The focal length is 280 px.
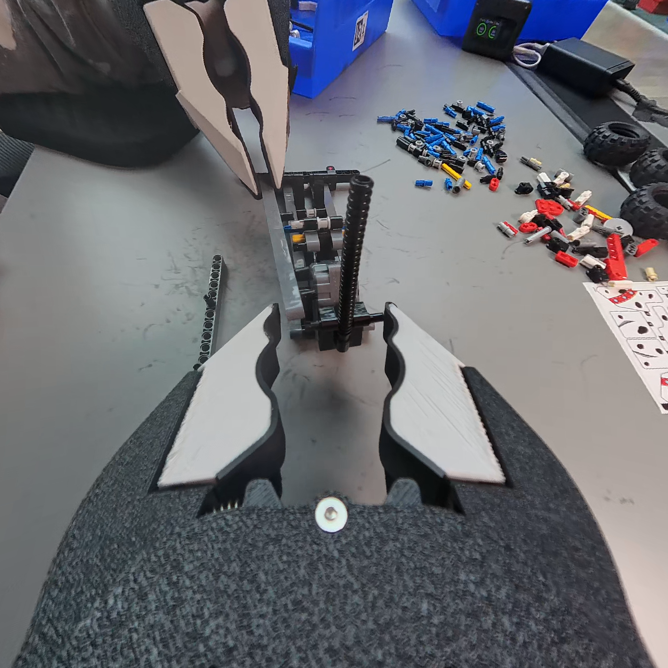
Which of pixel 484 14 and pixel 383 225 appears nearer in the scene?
pixel 383 225

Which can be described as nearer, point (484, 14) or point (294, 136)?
point (294, 136)

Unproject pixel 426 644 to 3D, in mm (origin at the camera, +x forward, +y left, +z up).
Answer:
(38, -13, -42)

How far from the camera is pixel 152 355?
17.6 centimetres

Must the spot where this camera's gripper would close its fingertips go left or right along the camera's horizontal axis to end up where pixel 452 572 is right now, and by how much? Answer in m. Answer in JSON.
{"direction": "right", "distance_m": 0.019}

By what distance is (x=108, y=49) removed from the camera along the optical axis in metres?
0.23

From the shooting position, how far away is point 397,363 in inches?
3.96

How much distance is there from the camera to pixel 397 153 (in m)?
0.30

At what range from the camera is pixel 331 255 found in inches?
7.01

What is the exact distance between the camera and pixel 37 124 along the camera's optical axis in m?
0.25

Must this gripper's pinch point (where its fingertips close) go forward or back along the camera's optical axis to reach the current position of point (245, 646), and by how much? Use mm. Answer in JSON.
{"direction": "back", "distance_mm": 115}

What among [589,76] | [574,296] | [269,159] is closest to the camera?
[269,159]

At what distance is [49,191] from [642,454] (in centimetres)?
46.9

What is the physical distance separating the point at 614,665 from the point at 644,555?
0.580 feet

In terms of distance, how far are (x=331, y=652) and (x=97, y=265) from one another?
25.6 centimetres

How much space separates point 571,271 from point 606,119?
0.31 meters

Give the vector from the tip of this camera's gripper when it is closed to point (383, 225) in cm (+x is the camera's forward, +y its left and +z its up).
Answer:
(9.3, -4.3, 8.1)

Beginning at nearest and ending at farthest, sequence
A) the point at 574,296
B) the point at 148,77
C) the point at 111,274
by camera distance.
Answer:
the point at 111,274 → the point at 574,296 → the point at 148,77

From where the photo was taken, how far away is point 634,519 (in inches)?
6.03

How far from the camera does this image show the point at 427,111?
0.34 meters

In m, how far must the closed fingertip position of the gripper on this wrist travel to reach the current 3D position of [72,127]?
0.30

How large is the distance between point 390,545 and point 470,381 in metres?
0.06

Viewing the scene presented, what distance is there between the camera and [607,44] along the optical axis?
2.51 metres

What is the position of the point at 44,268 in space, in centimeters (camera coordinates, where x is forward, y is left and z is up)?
(19.9, 20.5, 4.7)

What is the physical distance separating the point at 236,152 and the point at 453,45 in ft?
1.69

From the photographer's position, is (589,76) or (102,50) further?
(589,76)

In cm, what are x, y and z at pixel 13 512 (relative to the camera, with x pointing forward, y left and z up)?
(13.4, 15.4, -8.6)
